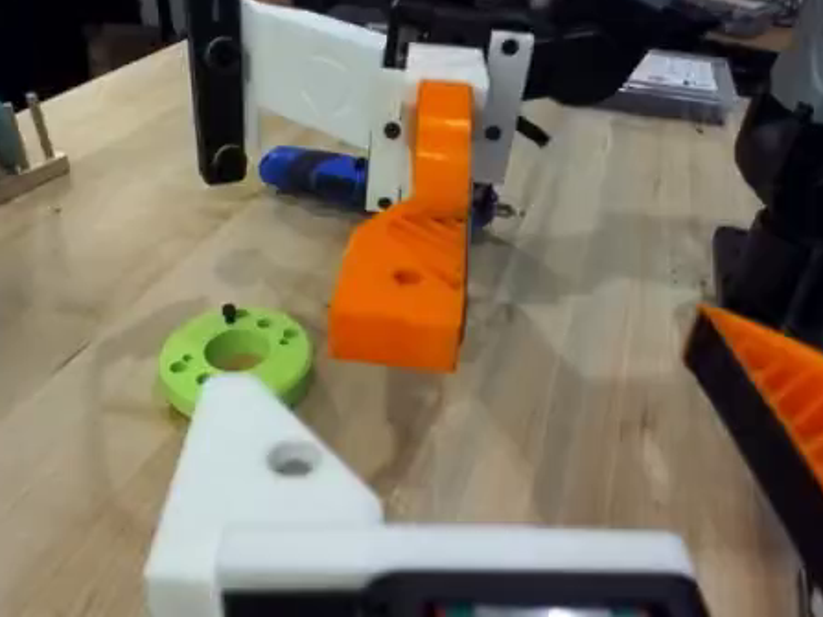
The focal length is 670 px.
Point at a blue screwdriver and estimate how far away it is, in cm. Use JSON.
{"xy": [315, 174], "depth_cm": 56.3}
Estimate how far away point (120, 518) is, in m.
0.322
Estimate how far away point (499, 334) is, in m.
0.450
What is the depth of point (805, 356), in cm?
17.0
